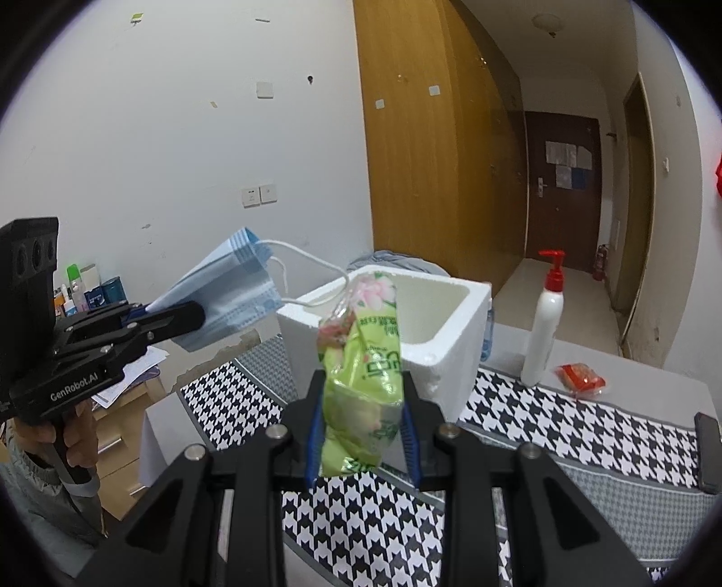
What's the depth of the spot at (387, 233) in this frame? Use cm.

168.9 cm.

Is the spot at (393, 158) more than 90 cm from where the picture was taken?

Yep.

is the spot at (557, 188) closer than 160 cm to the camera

Nope.

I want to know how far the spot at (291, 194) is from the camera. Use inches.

48.8 in.

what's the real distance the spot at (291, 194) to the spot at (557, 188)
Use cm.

332.9 cm.

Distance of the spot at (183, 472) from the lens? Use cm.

5.5 cm.

